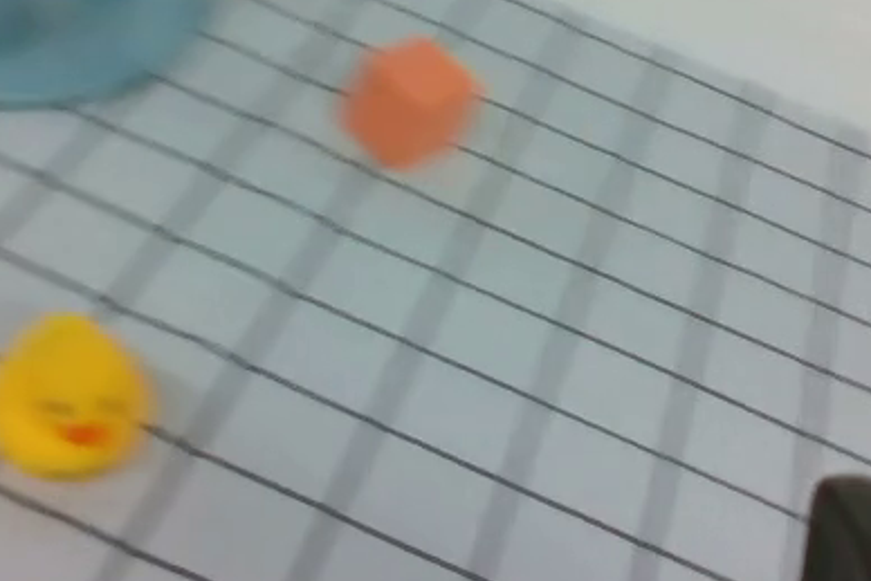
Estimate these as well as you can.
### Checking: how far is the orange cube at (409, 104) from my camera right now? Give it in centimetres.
Roughly 52 cm.

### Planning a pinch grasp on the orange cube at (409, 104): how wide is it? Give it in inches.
Roughly 2 in.

